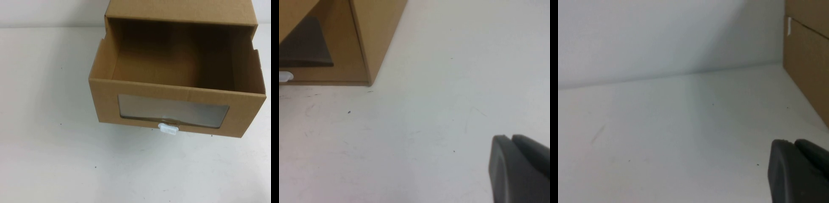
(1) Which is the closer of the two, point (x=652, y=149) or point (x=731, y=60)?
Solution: point (x=652, y=149)
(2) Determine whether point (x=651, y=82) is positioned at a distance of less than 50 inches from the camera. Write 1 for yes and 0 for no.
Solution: 1
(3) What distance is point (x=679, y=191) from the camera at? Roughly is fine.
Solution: about 12 inches
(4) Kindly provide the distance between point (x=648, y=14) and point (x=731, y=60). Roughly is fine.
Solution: about 8 inches
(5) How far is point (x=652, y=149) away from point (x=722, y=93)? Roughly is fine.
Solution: about 8 inches
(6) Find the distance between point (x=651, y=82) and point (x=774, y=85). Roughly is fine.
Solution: about 11 inches
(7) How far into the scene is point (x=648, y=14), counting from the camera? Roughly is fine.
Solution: about 22 inches
